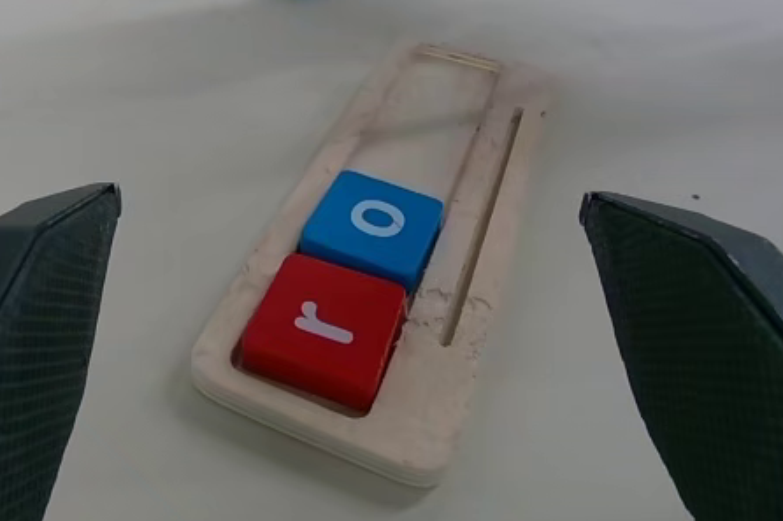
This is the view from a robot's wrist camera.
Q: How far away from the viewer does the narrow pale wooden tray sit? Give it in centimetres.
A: ~22.1 centimeters
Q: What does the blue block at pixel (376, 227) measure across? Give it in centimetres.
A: ~2.9 centimeters
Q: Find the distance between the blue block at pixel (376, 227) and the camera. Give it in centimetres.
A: ~16.7 centimeters
